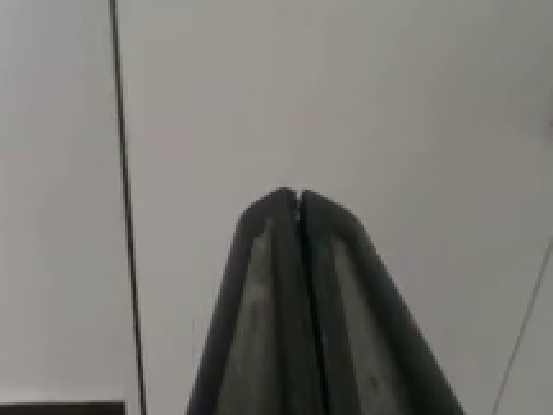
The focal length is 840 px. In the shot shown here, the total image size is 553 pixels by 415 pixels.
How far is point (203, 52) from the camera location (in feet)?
1.094

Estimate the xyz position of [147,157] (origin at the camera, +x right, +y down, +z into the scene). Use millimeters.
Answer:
(-56, -21, 359)

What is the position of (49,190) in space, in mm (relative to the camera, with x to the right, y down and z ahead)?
(-179, -13, 653)

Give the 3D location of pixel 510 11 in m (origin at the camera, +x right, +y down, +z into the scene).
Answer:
(0.092, -0.077, 0.341)

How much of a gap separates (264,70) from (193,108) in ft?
0.110

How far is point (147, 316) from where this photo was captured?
1.362ft

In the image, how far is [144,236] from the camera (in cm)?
38.3

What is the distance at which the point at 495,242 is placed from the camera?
1.364ft

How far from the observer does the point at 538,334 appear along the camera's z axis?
46.4 cm

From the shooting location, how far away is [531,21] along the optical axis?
345 millimetres

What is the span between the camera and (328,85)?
1.149 feet

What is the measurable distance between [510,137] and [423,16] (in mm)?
76

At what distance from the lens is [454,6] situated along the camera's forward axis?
0.336 metres

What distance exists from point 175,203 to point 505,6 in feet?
0.525

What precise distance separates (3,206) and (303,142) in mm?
370

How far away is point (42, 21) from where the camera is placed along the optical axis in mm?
570
